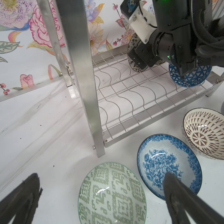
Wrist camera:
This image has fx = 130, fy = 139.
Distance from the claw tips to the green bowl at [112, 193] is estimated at 8.3 in.
